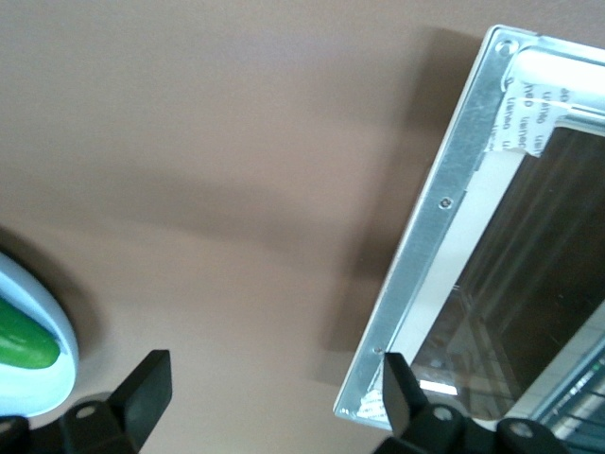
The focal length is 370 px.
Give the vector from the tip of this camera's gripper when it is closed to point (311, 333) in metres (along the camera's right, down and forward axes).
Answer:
(0.014, 0.036, 0.152)

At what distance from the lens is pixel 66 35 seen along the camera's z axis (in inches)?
7.94

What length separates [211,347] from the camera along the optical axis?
325 mm

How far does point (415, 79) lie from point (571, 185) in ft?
0.401

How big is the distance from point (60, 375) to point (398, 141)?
35.9 cm

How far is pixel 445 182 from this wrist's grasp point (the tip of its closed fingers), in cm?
11.9

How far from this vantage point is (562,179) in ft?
0.738

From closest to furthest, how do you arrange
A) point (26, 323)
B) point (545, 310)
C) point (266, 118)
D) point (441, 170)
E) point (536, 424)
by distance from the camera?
point (536, 424) < point (441, 170) < point (266, 118) < point (545, 310) < point (26, 323)

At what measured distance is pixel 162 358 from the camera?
12.9 centimetres

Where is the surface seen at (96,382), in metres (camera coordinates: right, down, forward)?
(-0.211, 0.156, 0.363)

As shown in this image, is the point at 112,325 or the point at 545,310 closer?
the point at 545,310

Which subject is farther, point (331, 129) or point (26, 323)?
point (26, 323)

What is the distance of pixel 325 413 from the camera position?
0.363 metres

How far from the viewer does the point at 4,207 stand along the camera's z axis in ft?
0.861

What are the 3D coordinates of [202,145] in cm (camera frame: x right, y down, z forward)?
(-6.6, -5.2, 22.9)

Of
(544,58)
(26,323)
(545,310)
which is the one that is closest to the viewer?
(544,58)

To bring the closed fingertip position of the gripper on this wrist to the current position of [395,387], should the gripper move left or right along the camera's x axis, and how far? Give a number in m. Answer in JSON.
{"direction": "right", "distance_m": 0.038}

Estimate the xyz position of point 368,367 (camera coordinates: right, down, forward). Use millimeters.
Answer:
(45, 103, 266)

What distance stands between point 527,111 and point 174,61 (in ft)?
0.611

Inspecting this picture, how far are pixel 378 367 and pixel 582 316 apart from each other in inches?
6.43

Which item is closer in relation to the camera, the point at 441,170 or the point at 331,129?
the point at 441,170

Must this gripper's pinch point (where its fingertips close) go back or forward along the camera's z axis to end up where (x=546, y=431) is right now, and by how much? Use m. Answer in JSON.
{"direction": "back", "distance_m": 0.065}

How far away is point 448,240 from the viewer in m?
0.210

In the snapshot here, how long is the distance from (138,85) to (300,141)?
0.100 meters

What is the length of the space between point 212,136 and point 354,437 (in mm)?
337

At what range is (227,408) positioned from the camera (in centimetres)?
37.0

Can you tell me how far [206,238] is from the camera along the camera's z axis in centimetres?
26.5
